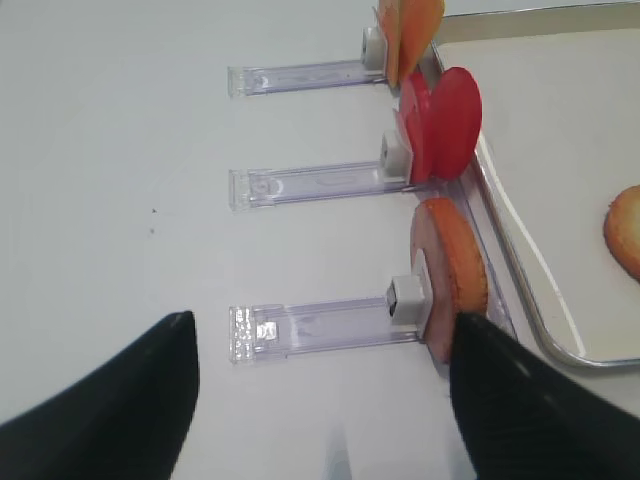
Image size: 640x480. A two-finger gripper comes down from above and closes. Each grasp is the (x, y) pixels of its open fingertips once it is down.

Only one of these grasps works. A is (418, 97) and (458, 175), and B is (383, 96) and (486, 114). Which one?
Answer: B

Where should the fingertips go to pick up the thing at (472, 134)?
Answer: [[388, 115], [491, 130]]

